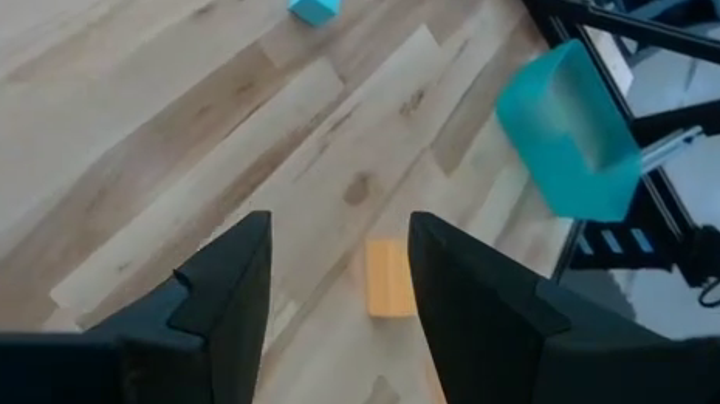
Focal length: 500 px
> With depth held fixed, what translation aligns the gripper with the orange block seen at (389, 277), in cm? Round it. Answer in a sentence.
Relative to where the gripper currently aims, the orange block seen at (389, 277) lies 6 cm right and 18 cm down.
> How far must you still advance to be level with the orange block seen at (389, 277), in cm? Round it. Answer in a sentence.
The axial distance from the jaws to the orange block seen at (389, 277) is 25 cm.
